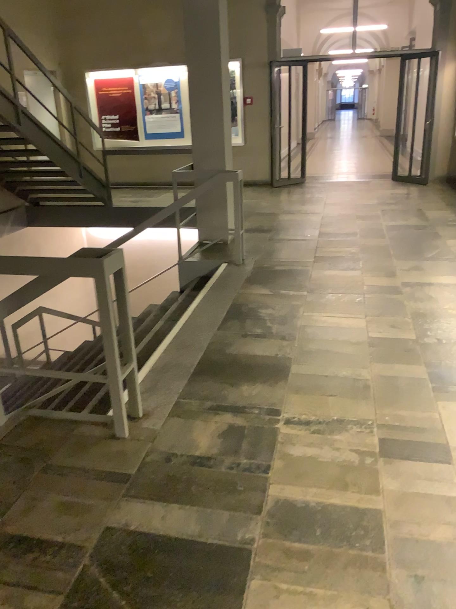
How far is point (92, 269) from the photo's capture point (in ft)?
7.44

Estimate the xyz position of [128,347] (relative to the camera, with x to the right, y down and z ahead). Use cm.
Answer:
(-48, 24, 246)

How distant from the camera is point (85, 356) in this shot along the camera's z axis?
4.24m

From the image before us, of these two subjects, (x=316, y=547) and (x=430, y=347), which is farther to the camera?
(x=430, y=347)

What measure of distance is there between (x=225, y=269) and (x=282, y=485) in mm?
3054

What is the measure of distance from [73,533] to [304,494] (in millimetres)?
907

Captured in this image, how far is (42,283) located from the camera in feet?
7.70

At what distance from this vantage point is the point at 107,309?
7.72ft

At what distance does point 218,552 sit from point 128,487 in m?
0.52

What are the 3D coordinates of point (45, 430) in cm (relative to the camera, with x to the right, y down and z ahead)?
(-91, 66, 253)

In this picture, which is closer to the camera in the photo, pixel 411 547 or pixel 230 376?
pixel 411 547

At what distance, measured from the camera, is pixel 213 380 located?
297 centimetres

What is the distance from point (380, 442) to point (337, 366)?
2.48 feet

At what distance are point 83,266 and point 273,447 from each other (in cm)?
120

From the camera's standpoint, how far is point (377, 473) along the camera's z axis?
216cm

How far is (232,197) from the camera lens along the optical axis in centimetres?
488

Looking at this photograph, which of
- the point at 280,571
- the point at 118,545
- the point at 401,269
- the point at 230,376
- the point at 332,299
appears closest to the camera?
the point at 280,571

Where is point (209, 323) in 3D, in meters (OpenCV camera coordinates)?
(-0.13, 0.19, 3.78)

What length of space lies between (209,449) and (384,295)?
237 cm

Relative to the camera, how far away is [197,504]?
2.03m

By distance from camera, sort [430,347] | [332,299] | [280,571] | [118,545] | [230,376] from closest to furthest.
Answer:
[280,571]
[118,545]
[230,376]
[430,347]
[332,299]

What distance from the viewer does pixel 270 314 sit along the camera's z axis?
12.8 feet

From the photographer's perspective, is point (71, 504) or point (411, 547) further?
point (71, 504)
